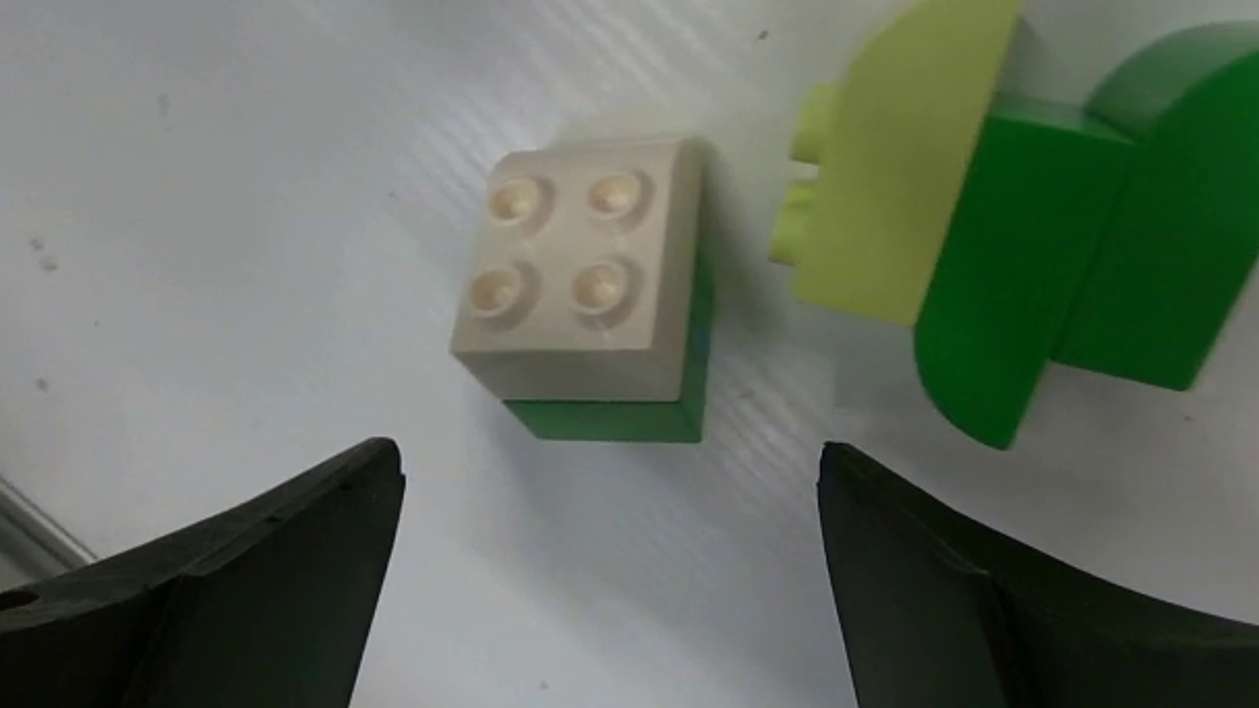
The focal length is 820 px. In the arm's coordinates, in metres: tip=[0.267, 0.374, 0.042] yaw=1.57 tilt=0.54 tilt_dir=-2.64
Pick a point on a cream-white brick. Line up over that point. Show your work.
Cream-white brick: pixel (589, 259)
Going straight down, the gripper lands at: (643, 401)
Error right in the picture ≈ 0.002 m
Error up in the picture ≈ 0.042 m
Picture right, in the arm's axes = (cos(yaw), sin(yaw)) = (cos(1.57), sin(1.57)) = (0.001, 1.000)
Picture up, in the arm's axes = (-sin(yaw), cos(yaw)) = (-1.000, 0.001)
Move = error right * picture right + error up * picture up = 0.002 * (0.001, 1.000) + 0.042 * (-1.000, 0.001) = (-0.042, 0.002) m
Goal = tip + move = (0.267, 0.374) + (-0.042, 0.002) = (0.225, 0.376) m
Distance to move = sqrt((-0.042)^2 + 0.002^2) = 0.042 m
Lined up already (within 0.02 m)? 0.042 >= 0.02, so no
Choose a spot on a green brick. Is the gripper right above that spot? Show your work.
Green brick: pixel (609, 415)
Going straight down, the gripper lands at: (643, 401)
Error right in the picture ≈ 0.005 m, after correcting for the viewing angle (in raw pixels, the point is left of the landing spot)
Error up in the picture ≈ 0.017 m
Picture right, in the arm's axes = (cos(yaw), sin(yaw)) = (cos(1.57), sin(1.57)) = (0.001, 1.000)
Picture up, in the arm's axes = (-sin(yaw), cos(yaw)) = (-1.000, 0.001)
Move = error right * picture right + error up * picture up = 0.005 * (0.001, 1.000) + 0.017 * (-1.000, 0.001) = (-0.017, 0.005) m
Goal = tip + move = (0.267, 0.374) + (-0.017, 0.005) = (0.250, 0.379) m
Distance to move = sqrt((-0.017)^2 + 0.005^2) = 0.018 m
Lined up (within 0.02 m)? 0.018 < 0.02, so yes
